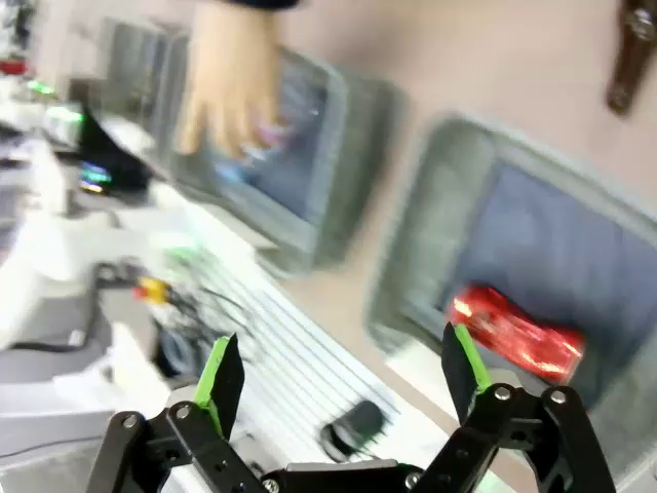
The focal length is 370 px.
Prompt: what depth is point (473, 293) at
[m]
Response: 0.325

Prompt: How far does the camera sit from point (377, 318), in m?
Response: 0.355

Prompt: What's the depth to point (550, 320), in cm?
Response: 30.7

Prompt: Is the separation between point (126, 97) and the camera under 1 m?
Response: Yes

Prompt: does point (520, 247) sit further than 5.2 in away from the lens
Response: Yes

